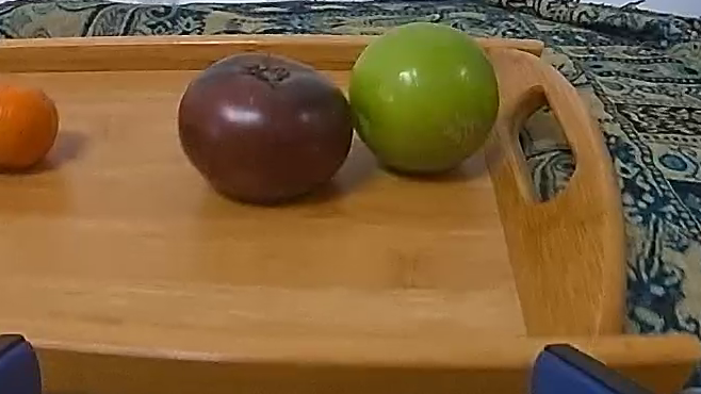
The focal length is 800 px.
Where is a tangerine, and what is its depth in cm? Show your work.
Location: (10, 125)
Edges: (7, 168), (12, 83)
Apparent size = √((12 − 7)² + (168 − 83)²) = 85 px
Actual size ≈ 3.6 cm
Distance from the camera = focal length × actual size / apparent size = 800 × 3.6 / 85 = 33.9 cm
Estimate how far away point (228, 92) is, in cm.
28.8
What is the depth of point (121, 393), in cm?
20.9
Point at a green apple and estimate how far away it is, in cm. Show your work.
Location: (424, 92)
Edges: (408, 25), (441, 171)
Apparent size = √((441 − 408)² + (171 − 25)²) = 150 px
Actual size ≈ 5.7 cm
Distance from the camera = focal length × actual size / apparent size = 800 × 5.7 / 150 = 30.4 cm
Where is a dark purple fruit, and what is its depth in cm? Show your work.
Location: (264, 125)
Edges: (207, 69), (322, 184)
Apparent size = √((322 − 207)² + (184 − 69)²) = 163 px
Actual size ≈ 6.1 cm
Distance from the camera = focal length × actual size / apparent size = 800 × 6.1 / 163 = 29.9 cm
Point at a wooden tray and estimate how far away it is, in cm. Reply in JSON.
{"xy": [389, 293], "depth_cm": 24.8}
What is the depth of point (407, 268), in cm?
26.0
